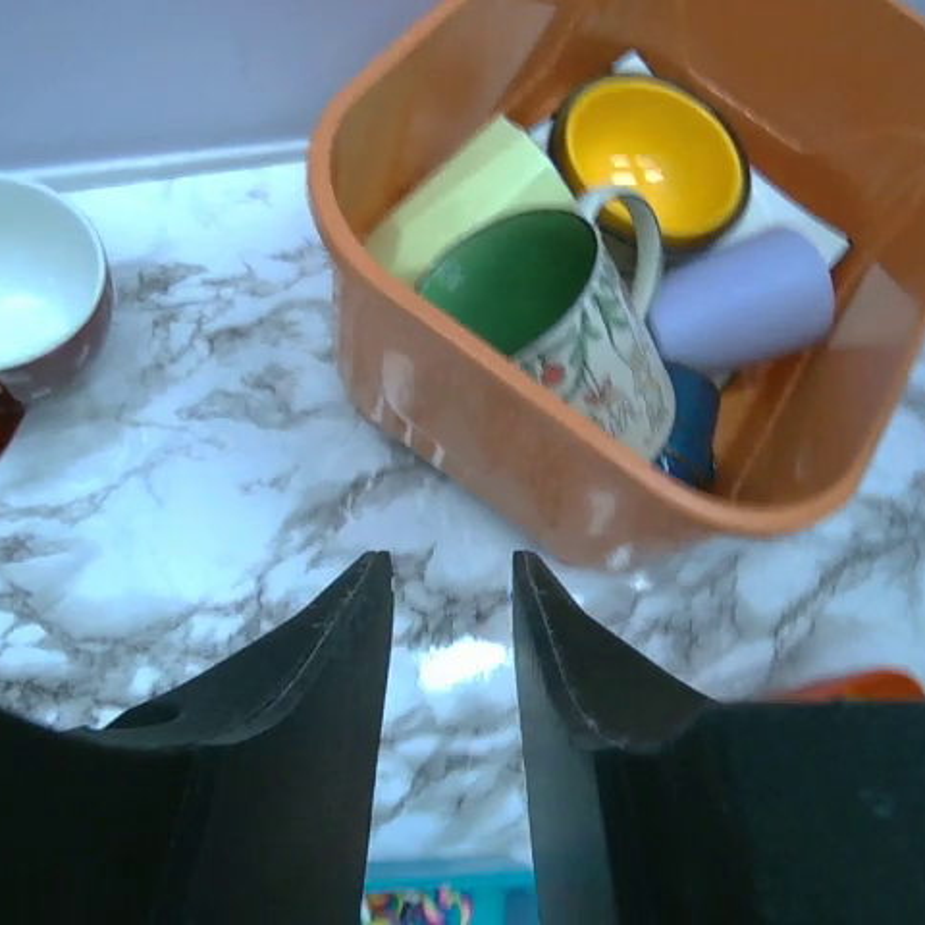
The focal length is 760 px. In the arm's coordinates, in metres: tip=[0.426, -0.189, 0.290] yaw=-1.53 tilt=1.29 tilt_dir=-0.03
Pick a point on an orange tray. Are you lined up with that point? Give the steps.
Orange tray: pixel (854, 105)
Going straight down, the gripper lands at: (349, 708)
Gap right in the image ≈ 0.254 m
Gap up in the image ≈ 0.318 m
Image right, in the arm's axes = (cos(yaw), sin(yaw)) = (cos(-1.53), sin(-1.53)) = (0.041, -0.999)
Image up, in the arm's axes = (-sin(yaw), cos(yaw)) = (0.999, 0.041)
Move = gap right * image right + gap up * image up = 0.254 * (0.041, -0.999) + 0.318 * (0.999, 0.041) = (0.328, -0.241) m
Goal = tip + move = (0.426, -0.189) + (0.328, -0.241) = (0.754, -0.430) m
Distance to move = sqrt(0.328^2 + (-0.241)^2) = 0.407 m
Lined up (within 0.02 m)? 0.407 >= 0.02, so no
